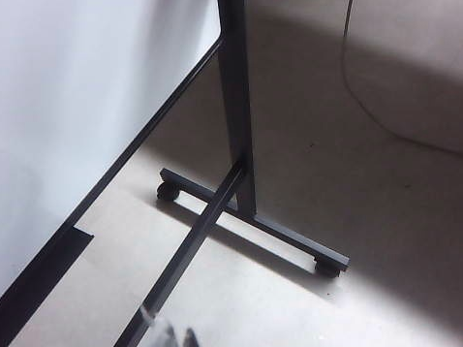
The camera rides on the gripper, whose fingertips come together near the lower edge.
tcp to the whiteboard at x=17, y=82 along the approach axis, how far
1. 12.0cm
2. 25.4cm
2

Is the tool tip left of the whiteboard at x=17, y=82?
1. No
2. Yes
1

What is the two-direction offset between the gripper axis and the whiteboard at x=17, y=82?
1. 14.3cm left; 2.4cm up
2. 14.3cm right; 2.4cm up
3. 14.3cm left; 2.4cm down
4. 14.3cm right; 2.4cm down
3

